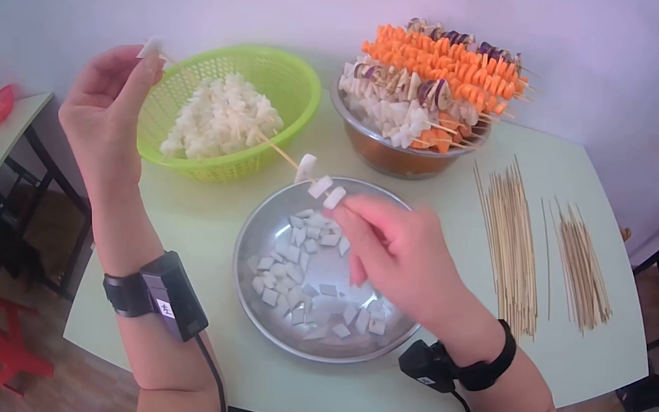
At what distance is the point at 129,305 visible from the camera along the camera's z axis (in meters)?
0.204

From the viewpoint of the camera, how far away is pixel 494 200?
482mm

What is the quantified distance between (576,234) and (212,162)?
0.623 meters

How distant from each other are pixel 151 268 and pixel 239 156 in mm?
223

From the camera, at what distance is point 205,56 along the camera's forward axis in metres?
0.490

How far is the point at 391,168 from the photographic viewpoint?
1.530 feet

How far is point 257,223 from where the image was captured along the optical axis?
15.30 inches

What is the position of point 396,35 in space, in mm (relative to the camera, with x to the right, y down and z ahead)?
(97, -251, 402)

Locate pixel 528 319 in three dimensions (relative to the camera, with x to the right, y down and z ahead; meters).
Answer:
(0.283, 0.163, 0.357)

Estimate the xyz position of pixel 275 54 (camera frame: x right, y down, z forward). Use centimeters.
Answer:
(-10.0, -27.6, 51.6)

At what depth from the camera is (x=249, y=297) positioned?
0.339 metres

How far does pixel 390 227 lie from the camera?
208 millimetres

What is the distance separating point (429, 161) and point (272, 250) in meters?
0.264

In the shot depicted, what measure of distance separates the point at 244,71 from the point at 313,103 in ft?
0.705

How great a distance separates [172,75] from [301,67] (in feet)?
0.807

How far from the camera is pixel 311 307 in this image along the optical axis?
36.3cm

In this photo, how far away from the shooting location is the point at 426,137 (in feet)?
1.192

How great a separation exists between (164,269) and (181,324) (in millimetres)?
51
